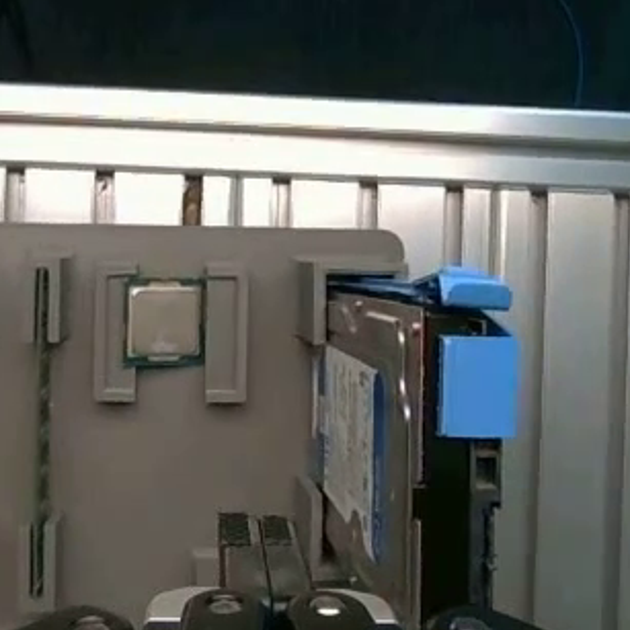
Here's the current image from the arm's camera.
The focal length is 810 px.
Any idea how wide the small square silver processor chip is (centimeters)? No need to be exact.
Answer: roughly 3 centimeters
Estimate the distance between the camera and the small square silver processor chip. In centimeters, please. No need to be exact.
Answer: roughly 35 centimeters
